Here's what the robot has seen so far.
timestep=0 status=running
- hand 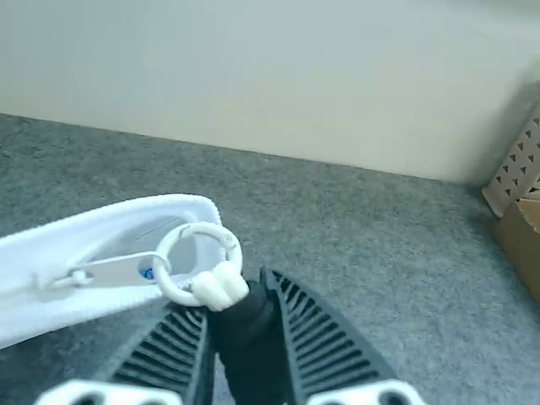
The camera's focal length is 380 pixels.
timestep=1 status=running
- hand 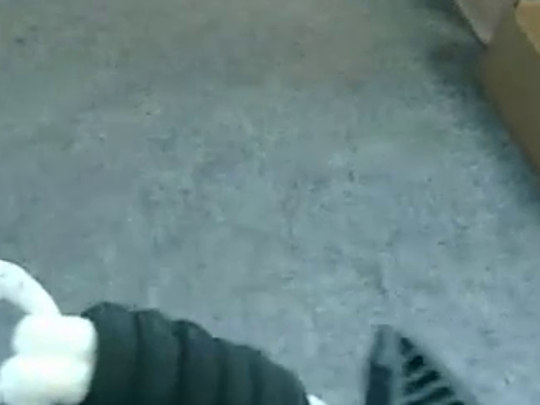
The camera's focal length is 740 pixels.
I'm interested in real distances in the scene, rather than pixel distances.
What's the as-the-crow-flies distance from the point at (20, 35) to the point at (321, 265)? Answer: Approx. 20.0 centimeters.
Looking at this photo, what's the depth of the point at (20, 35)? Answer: Approx. 38.2 centimeters.
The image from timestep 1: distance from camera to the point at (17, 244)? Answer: Approx. 29.7 centimeters.
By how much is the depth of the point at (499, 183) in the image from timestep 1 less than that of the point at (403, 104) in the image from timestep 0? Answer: 7.0 centimeters.
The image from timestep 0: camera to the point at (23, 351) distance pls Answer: Approx. 24.7 centimeters.
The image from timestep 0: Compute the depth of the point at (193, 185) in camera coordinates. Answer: Approx. 40.2 centimeters.
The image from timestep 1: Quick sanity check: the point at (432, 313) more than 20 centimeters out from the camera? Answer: Yes.
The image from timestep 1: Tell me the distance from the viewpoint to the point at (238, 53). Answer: Approx. 41.7 centimeters.
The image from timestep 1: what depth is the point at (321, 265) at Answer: Approx. 32.9 centimeters.
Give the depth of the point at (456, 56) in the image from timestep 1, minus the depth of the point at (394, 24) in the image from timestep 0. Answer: 6.3 centimeters.
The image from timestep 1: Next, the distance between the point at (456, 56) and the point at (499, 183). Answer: Approx. 10.5 centimeters.
